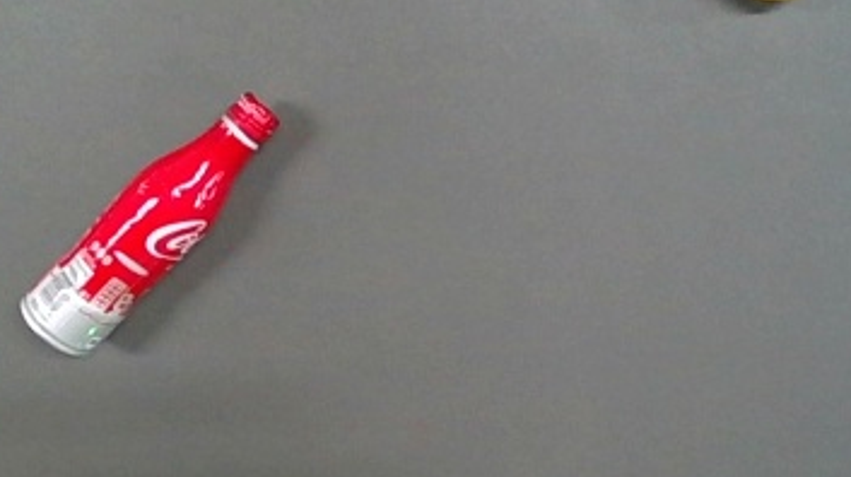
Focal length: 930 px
For my lab report, what is the width of the bottle at (165, 208) (mm)?
Answer: approximately 50 mm
What distance is the bottle at (165, 208) from the camera at (mm)?
Answer: approximately 524 mm
Estimate the physical length of the bottle at (165, 208) from the picture. I need it in mm.
Answer: approximately 185 mm
